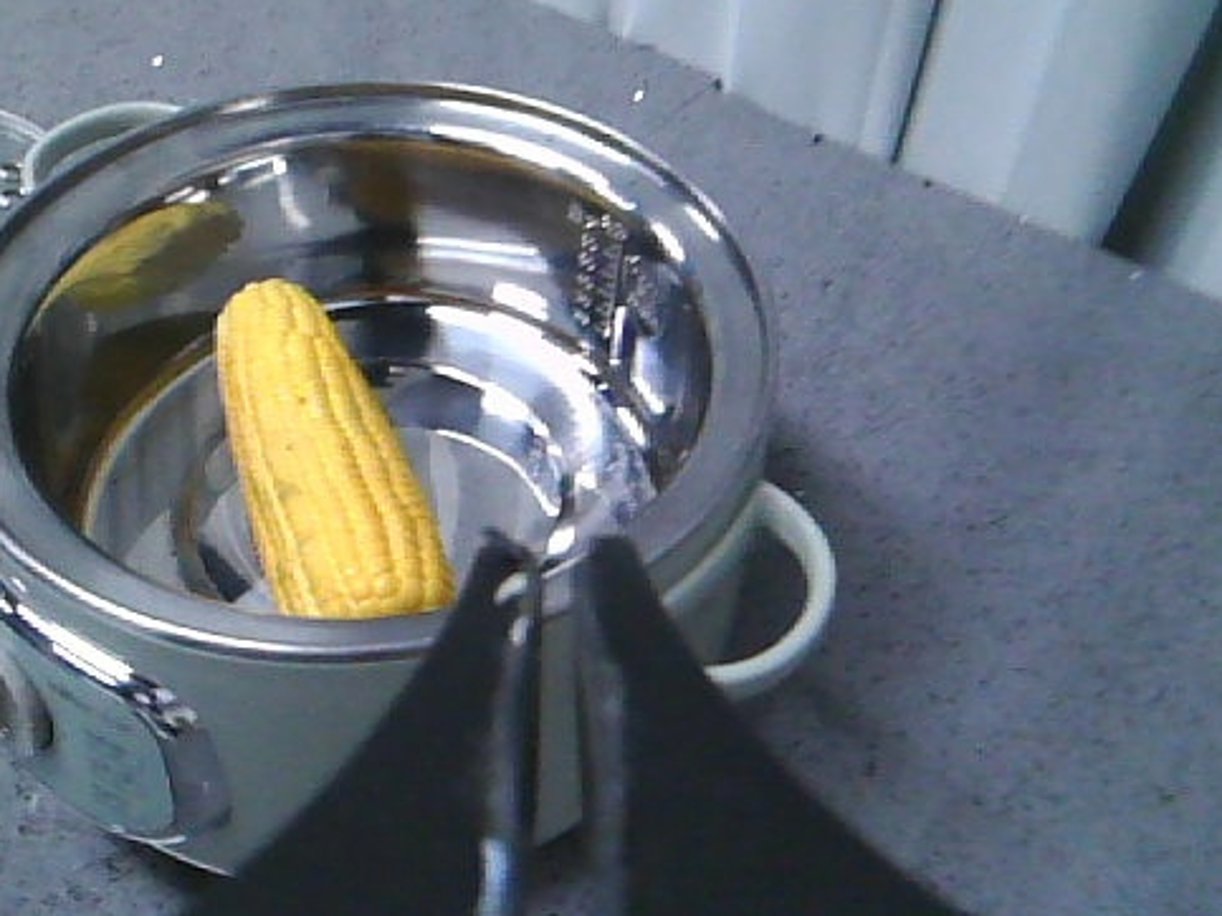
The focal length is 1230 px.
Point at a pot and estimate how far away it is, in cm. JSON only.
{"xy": [545, 304], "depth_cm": 45.2}
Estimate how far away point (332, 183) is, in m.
0.448
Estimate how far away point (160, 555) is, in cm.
39.5
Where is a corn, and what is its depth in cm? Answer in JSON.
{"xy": [347, 532], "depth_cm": 33.8}
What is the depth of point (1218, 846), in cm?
39.5
